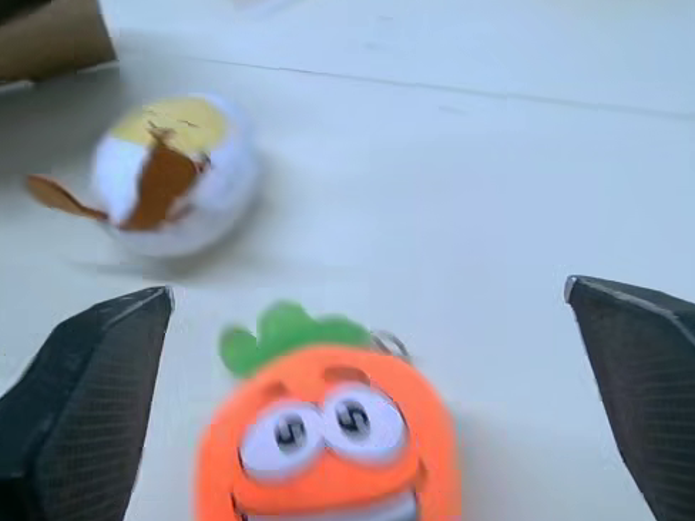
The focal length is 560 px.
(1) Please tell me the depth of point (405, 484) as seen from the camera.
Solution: About 12.1 cm.
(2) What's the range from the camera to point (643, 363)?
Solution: About 8.2 cm.
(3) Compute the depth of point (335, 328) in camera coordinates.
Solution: About 16.2 cm.
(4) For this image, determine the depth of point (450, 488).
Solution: About 12.5 cm.
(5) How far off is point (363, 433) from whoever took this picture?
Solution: About 12.6 cm.
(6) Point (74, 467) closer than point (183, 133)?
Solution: Yes.
